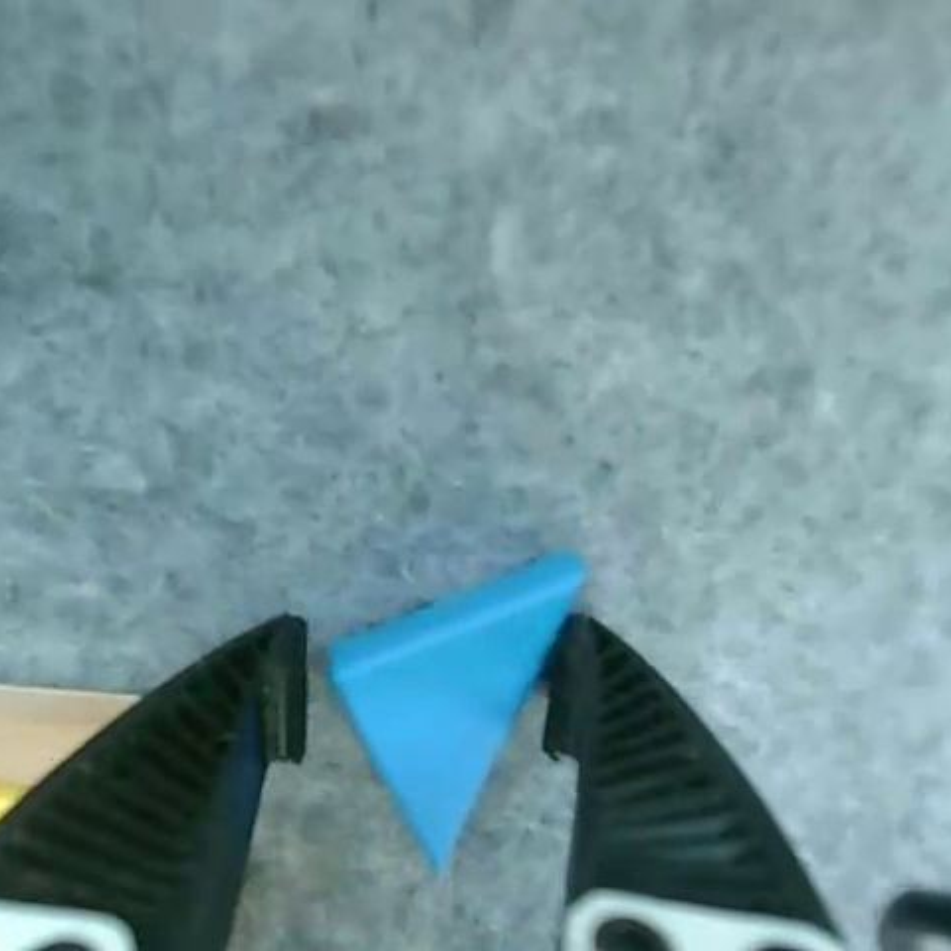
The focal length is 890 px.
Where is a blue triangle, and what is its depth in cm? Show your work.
Location: (432, 684)
Edges: (352, 638), (514, 717)
Span in pixels = sqrt((514 - 352)^2 + (717 - 638)^2) = 180 px
Actual span ≈ 2.3 cm
Depth = focal length * actual span / span in pixels = 890 * 2.3 / 180 = 11.4 cm
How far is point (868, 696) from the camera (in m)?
0.117
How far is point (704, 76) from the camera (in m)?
0.098
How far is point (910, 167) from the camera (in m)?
0.100
